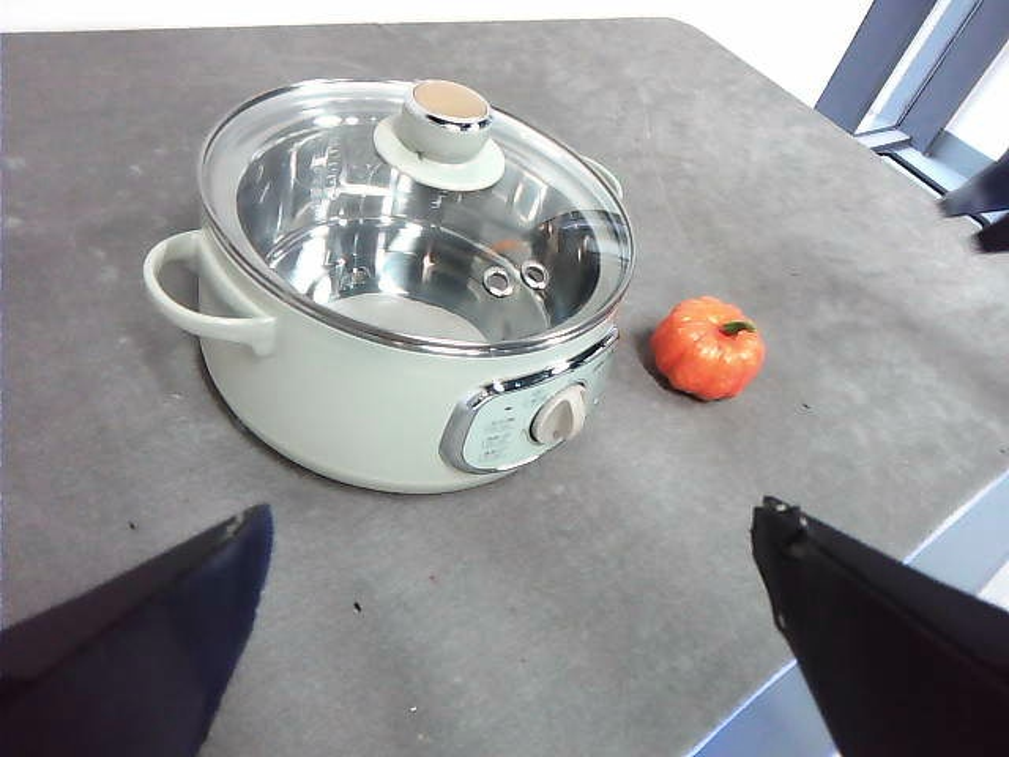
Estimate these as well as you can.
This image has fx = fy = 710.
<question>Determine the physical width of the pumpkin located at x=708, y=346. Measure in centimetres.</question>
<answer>7.8 cm</answer>
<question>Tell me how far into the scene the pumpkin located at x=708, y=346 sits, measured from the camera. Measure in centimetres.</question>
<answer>52.0 cm</answer>
